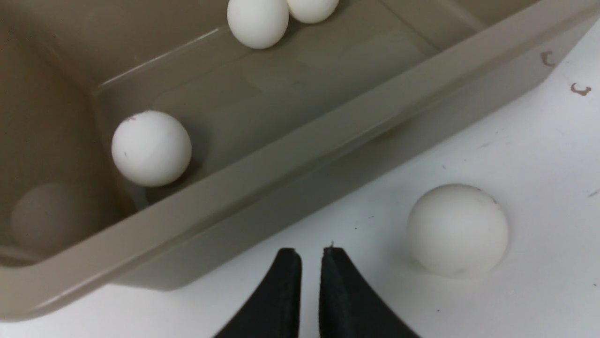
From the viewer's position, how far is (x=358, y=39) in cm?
28.6

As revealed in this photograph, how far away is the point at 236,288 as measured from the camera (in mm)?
204

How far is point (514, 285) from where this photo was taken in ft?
0.61

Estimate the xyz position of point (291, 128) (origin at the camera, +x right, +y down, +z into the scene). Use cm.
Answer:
(-0.6, -2.7, 25.1)

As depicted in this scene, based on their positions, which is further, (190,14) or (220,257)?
(190,14)

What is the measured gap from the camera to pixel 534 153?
222 millimetres

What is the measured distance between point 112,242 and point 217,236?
0.180ft

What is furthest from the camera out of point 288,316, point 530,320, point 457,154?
point 457,154

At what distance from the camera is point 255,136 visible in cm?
25.2

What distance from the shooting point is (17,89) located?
20.5 cm

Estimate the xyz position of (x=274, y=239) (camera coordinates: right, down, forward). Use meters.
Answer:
(-0.014, 0.033, 0.215)

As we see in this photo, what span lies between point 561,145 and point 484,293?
9.4 cm

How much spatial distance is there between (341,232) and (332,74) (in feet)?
0.36

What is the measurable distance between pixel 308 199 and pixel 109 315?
112 mm

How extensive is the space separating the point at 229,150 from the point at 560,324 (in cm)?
18.3

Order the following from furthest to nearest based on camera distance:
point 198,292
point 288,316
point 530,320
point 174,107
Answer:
1. point 174,107
2. point 198,292
3. point 530,320
4. point 288,316

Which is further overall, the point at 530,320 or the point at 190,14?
the point at 190,14

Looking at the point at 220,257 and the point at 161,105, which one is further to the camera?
the point at 161,105

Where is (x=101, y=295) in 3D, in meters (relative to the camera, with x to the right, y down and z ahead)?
(-0.099, 0.060, 0.211)

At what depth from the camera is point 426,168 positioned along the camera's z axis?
22.6 cm

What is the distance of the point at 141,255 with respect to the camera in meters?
0.12

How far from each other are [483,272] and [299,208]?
82 millimetres

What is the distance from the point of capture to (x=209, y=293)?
205mm
